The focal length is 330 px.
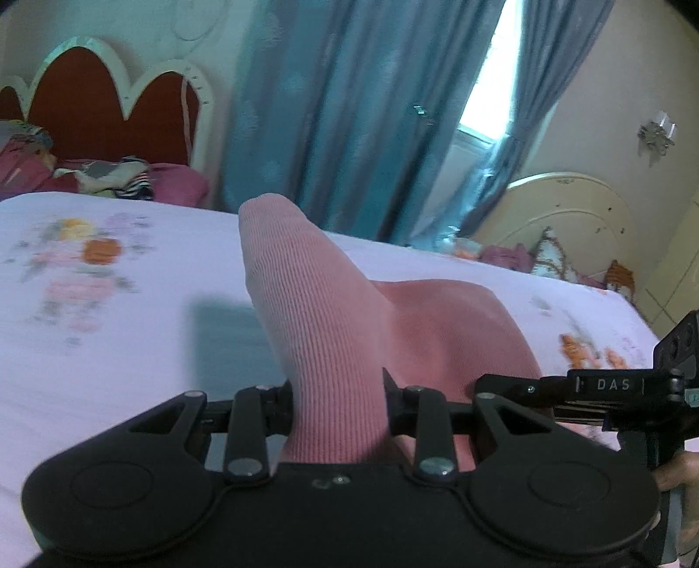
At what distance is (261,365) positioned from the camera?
0.304m

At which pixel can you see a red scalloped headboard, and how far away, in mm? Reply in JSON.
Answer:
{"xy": [101, 109], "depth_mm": 893}

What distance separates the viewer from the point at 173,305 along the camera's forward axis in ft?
1.067

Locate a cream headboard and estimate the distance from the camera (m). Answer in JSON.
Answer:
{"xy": [568, 219], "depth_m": 1.458}

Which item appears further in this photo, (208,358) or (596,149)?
(596,149)

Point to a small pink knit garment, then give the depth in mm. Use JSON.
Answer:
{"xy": [332, 315], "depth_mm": 123}

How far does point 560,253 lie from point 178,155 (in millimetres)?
1912

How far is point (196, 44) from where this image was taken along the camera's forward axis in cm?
87.8

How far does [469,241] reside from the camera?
1.391 m

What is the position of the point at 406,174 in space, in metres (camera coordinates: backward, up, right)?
(-1.250, 0.501, 0.268)

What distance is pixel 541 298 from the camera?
613 mm

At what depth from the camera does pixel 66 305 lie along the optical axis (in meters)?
0.260

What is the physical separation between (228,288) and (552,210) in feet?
5.625

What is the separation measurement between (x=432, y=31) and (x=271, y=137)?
29.97 inches

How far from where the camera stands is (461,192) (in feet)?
4.537

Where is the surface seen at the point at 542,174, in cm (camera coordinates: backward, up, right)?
(-133.5, 61.9, 102.8)

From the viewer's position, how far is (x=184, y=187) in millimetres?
1093

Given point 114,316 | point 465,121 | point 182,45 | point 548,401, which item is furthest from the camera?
point 465,121

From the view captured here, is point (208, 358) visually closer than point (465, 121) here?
Yes

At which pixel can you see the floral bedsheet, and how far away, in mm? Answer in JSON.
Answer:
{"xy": [109, 306], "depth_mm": 287}

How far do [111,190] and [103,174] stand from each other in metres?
0.135
